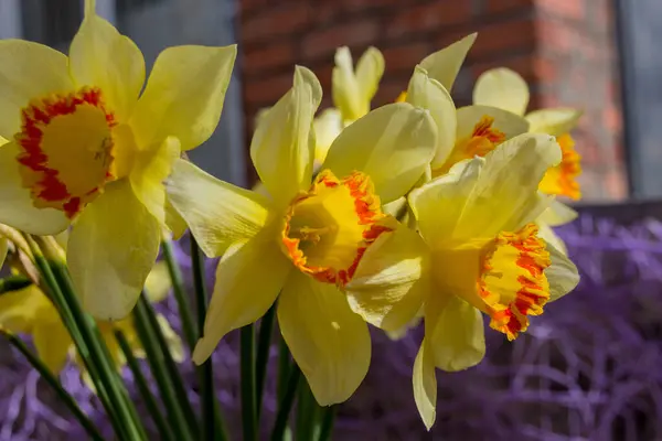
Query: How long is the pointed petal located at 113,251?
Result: ~3.8 centimeters
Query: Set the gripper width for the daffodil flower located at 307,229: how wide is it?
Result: ~8.8 centimeters
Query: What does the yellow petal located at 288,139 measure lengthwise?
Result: ~3.8 centimeters
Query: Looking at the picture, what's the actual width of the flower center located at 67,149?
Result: ~3.3 centimeters
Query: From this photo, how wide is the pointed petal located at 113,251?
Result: ~2.4 centimeters
